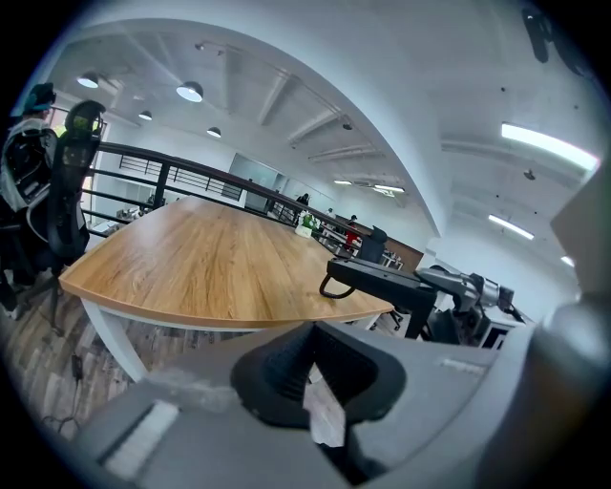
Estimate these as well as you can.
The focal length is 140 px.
**What's the camera-distance offset of point column 196, row 184 beyond point column 354, row 144 (cm)? Reply in plain English.**
Close to 63 cm.

**Work out how far the tabletop at column 200, row 257 is from the camera's viewpoint. I need it in cm. Reply in plain English.**
I'd say 34 cm.

**Point column 305, row 189: less than 1000 cm from camera? Reply YES or NO.**
YES

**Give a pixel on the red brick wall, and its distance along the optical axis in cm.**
I can't answer that: there isn't a red brick wall in the photo.

